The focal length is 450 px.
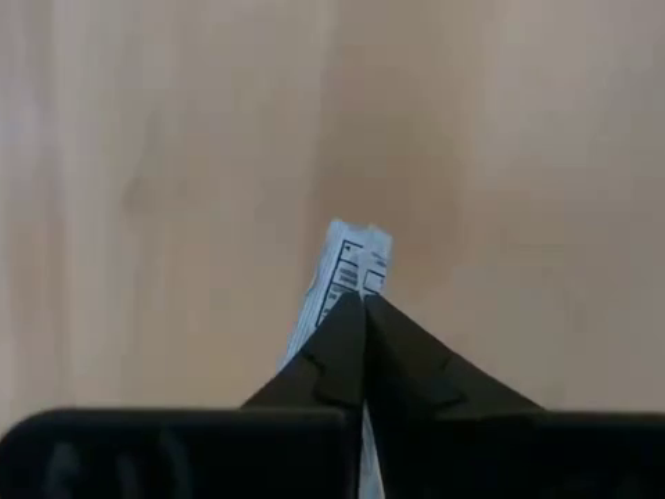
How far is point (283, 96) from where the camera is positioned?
14.6 centimetres

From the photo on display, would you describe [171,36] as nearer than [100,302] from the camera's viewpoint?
Yes

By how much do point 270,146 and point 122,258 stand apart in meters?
0.07

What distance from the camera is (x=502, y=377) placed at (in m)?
0.16

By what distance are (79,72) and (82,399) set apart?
0.13 m

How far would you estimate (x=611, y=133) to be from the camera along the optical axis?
0.446 feet

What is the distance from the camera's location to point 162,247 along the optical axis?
0.540 ft

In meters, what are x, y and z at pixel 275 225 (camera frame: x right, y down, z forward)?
(-0.020, -0.008, 0.157)

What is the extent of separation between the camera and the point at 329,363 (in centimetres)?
7.2

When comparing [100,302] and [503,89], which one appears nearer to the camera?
[503,89]

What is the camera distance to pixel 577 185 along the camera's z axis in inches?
5.55

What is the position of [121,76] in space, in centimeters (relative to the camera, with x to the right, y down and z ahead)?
(-7.2, -5.9, 15.0)

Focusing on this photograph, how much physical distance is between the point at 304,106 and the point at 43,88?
93 millimetres

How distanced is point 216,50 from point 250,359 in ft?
0.36

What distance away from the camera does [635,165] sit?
0.451ft

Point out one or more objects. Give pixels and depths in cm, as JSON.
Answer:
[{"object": "packet", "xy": [348, 264], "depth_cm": 11.6}]

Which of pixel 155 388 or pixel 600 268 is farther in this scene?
pixel 155 388

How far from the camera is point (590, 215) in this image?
14.3 cm
